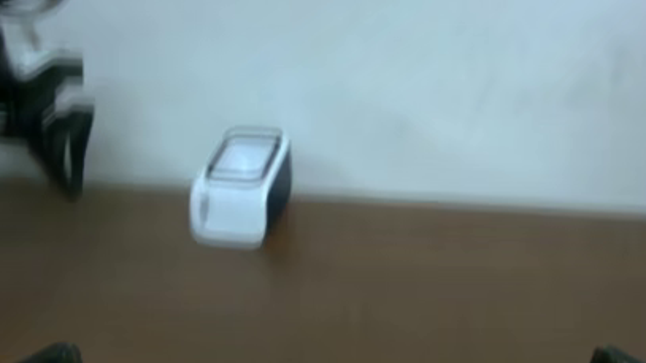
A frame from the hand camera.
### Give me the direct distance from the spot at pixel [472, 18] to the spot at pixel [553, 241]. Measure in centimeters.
25.5

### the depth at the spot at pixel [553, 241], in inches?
21.2

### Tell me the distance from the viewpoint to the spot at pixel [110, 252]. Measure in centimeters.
56.3

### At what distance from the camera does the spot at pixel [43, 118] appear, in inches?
15.1

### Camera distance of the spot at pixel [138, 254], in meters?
0.556

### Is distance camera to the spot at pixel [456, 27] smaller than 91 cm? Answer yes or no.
yes

